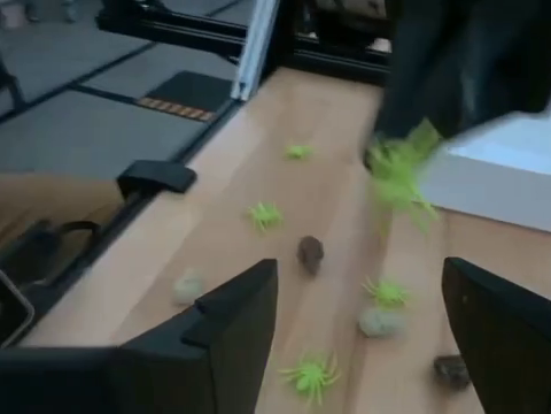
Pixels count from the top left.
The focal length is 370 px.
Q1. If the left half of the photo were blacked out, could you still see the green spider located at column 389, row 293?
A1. yes

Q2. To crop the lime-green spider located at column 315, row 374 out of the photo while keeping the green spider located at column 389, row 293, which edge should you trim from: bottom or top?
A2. bottom

